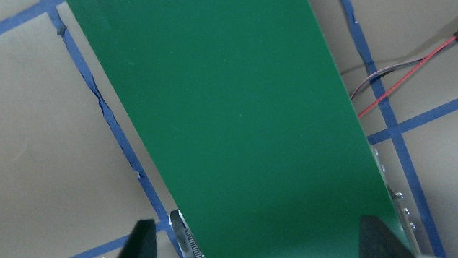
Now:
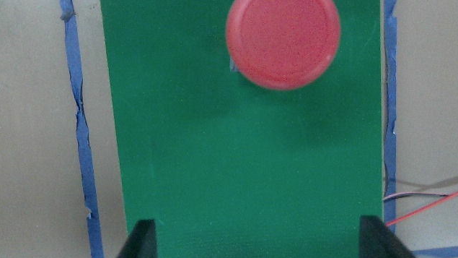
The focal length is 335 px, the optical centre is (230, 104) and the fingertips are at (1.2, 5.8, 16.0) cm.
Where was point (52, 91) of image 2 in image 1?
[74, 92]
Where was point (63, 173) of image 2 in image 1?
[107, 150]
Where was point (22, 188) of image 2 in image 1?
[82, 171]
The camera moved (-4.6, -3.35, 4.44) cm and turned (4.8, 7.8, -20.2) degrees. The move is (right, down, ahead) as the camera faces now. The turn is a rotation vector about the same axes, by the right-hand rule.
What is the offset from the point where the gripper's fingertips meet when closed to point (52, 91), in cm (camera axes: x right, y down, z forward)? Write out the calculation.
Same point in image 1: (74, 92)
Lens distortion: small
Corrected for the turn = (74, 92) rotated by (-4.8, -7.8, 20.2) degrees = (27, 55)
Shift in y = 55 - 91 = -36 px
Pixels from centre = 55 - 104 = -49 px
Depth = (focal length * move down - pixels from centre * move ahead) / shift = (335 * (-3.35) - (-49) * 4.44) / (-36) = (-1122.25 - (-217.56)) / (-36) = -904.69 / (-36) = 25.1 cm
Right of the camera = (x - centre x) * depth / focal length = (52 - 230) * 25.1 / 335 = -13.3 cm
Down from the camera = (y - centre y) * depth / focal length = (91 - 104) * 25.1 / 335 = -1.0 cm
Offset = (right, down, depth) - fingertips = (-13.3, -1.0, 25.1) - (1.2, 5.8, 16.0) = (-14.5, -6.8, 9.1) cm
Between the fingers? no
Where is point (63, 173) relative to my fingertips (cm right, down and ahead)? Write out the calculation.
Same point in image 1: (107, 150)
Lens distortion: small
Corrected for the turn = (107, 150) rotated by (-4.8, -7.8, 20.2) degrees = (37, 125)
Shift in y = 125 - 173 = -48 px
Pixels from centre = 125 - 104 = 21 px
Depth = (focal length * move down - pixels from centre * move ahead) / shift = (335 * (-3.35) - 21 * 4.44) / (-48) = (-1122.25 - 93.24) / (-48) = -1215.49 / (-48) = 25.3 cm
Right of the camera = (x - centre x) * depth / focal length = (63 - 230) * 25.3 / 335 = -12.6 cm
Down from the camera = (y - centre y) * depth / focal length = (173 - 104) * 25.3 / 335 = 5.2 cm
Offset = (right, down, depth) - fingertips = (-12.6, 5.2, 25.3) - (1.2, 5.8, 16.0) = (-13.8, -0.6, 9.3) cm
Between the fingers? no
